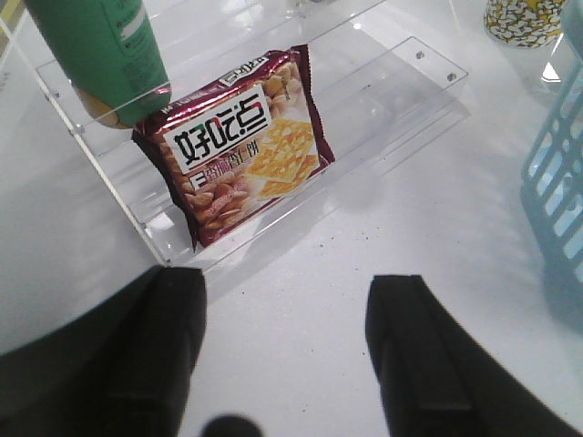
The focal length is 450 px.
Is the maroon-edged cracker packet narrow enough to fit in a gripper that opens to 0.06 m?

no

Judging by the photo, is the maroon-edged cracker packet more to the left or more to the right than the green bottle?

right

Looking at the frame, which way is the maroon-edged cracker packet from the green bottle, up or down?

down

